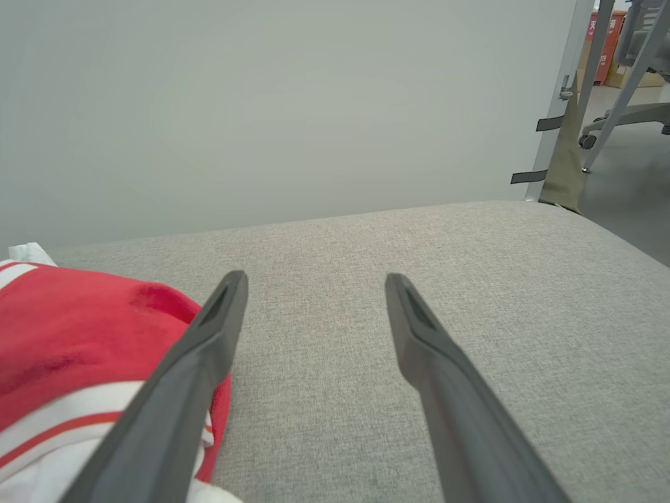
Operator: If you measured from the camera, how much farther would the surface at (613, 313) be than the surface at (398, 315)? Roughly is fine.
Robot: About 6 in
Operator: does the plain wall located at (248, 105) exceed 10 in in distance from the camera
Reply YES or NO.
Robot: YES
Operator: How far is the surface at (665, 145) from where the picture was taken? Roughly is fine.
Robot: About 67 in
